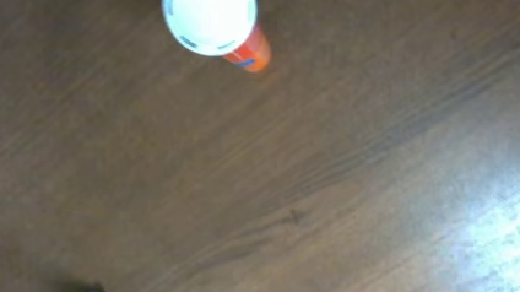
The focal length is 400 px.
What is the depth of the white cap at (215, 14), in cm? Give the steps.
Real span: about 3.5 cm
Endpoints: (163, 14), (255, 14)
Span in pixels = 255 - 163 = 92 px
Distance = focal length * real span / span in pixels = 400 * 3.5 / 92 = 15.2 cm
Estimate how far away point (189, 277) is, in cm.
32.4
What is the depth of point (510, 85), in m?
0.28
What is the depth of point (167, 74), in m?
0.29
